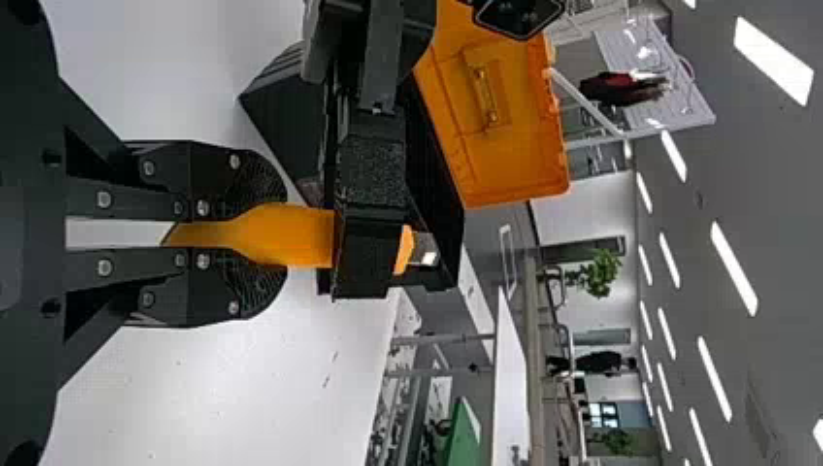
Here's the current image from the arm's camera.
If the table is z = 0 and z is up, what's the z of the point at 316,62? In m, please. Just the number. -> 0.204
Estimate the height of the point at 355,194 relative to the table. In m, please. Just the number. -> 0.231
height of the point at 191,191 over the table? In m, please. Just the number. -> 0.181
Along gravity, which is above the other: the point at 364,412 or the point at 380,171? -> point at 380,171
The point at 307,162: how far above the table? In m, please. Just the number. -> 0.043
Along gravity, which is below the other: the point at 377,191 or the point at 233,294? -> point at 233,294
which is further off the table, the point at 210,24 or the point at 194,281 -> point at 194,281
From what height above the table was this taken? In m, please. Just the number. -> 0.315
